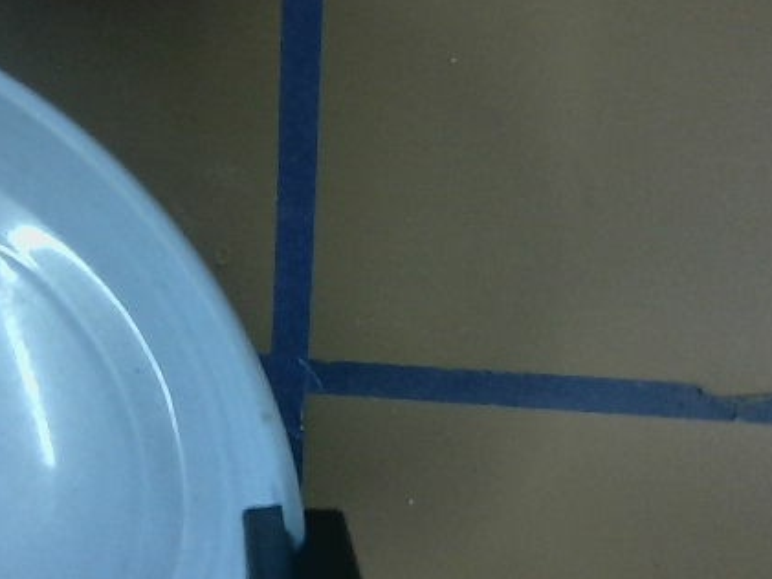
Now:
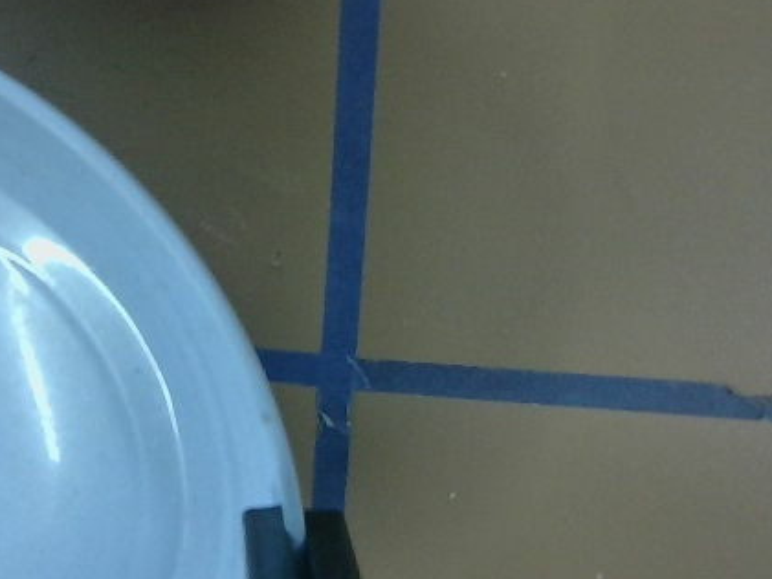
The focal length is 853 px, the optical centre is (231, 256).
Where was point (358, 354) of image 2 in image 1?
[309, 355]
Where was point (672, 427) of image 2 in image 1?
[640, 430]
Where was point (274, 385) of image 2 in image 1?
hidden
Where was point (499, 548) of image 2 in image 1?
[462, 555]
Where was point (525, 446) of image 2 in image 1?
[486, 449]
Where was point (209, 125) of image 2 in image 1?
[150, 118]
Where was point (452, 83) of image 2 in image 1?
[400, 71]
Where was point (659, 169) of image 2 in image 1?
[620, 159]
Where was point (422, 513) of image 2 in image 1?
[381, 520]
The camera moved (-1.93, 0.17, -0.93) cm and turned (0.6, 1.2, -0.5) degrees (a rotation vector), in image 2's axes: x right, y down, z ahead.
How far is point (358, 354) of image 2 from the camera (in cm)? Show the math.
Match in image 1: (309, 355)
Lens distortion: small
With the camera's turn undone = (309, 355) rotated by (-0.6, -1.2, 0.5) degrees = (290, 364)
Shift in x = 290 - 358 = -68 px
Pixels from centre = 290 - 231 = 59 px
Depth = (focal length * move right - pixels from centre * move ahead) / shift = (853 * (-1.93) - 59 * (-0.93)) / (-68) = (-1646.29 - (-54.87)) / (-68) = -1591.42 / (-68) = 23.4 cm
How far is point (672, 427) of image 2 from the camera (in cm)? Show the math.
Match in image 1: (640, 430)
Lens distortion: small
With the camera's turn undone = (640, 430) rotated by (-0.6, -1.2, 0.5) degrees = (618, 441)
Shift in x = 618 - 672 = -54 px
Pixels from centre = 618 - 231 = 387 px
Depth = (focal length * move right - pixels from centre * move ahead) / shift = (853 * (-1.93) - 387 * (-0.93)) / (-54) = (-1646.29 - (-359.91)) / (-54) = -1286.38 / (-54) = 23.8 cm
